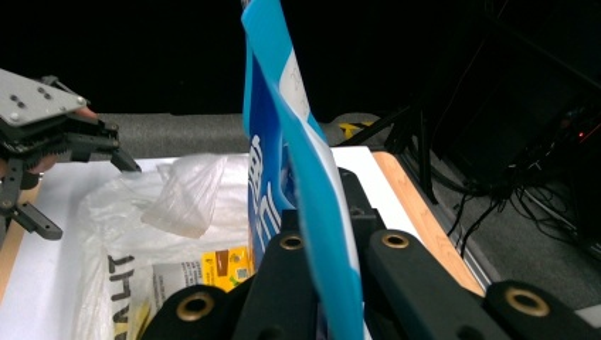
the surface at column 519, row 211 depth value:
1.5 metres
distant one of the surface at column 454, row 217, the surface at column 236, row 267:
the surface at column 454, row 217
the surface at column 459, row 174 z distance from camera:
1.6 metres
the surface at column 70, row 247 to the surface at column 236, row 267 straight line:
0.2 metres
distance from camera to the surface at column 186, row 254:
0.3 metres
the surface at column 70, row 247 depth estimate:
0.4 metres
